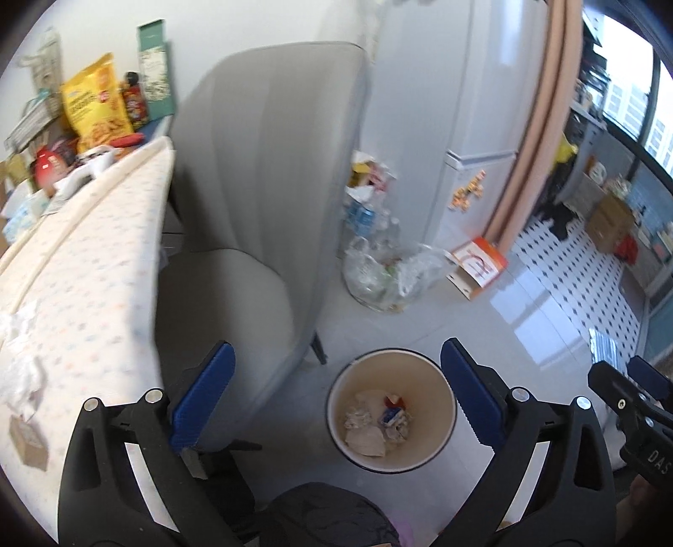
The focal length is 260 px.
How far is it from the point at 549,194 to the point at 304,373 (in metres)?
1.76

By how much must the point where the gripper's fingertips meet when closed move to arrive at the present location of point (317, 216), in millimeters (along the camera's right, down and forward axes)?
(-22, -99, 175)

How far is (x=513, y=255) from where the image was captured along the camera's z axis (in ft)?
4.08

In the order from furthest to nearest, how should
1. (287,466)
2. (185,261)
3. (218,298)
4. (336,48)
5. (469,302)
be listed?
(469,302) > (287,466) > (185,261) > (218,298) > (336,48)

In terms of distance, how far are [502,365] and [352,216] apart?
2.816 feet

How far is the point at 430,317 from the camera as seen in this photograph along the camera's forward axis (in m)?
1.00

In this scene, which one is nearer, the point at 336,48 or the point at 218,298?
the point at 336,48

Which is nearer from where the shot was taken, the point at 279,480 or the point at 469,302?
the point at 279,480

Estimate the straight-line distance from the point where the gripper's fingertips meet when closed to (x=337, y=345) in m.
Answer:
0.83

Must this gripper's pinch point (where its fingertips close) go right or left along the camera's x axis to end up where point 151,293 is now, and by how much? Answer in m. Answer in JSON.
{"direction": "left", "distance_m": 0.177}

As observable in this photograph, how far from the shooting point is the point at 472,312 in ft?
3.32

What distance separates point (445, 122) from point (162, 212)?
76.7cm

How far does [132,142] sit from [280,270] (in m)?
0.50

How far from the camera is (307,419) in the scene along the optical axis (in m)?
0.74

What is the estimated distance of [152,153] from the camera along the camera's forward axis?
349 mm

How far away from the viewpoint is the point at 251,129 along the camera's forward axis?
1.380ft

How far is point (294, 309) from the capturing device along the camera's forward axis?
1.557ft

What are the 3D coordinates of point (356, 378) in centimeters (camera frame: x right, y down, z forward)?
(4.2, 23.2, 51.8)

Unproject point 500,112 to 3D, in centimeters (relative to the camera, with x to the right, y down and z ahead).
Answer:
(53.0, -50.8, 59.4)

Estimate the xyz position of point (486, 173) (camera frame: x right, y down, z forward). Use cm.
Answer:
(55.6, -35.5, 79.5)

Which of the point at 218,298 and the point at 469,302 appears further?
the point at 469,302

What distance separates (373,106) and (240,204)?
2.381ft

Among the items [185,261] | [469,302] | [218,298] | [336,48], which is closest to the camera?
[336,48]

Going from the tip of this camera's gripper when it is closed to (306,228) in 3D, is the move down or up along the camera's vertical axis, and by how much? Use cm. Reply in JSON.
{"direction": "up", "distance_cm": 8.8}

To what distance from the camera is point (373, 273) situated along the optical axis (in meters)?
0.93

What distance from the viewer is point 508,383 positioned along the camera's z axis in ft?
2.60

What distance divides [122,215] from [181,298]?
311mm
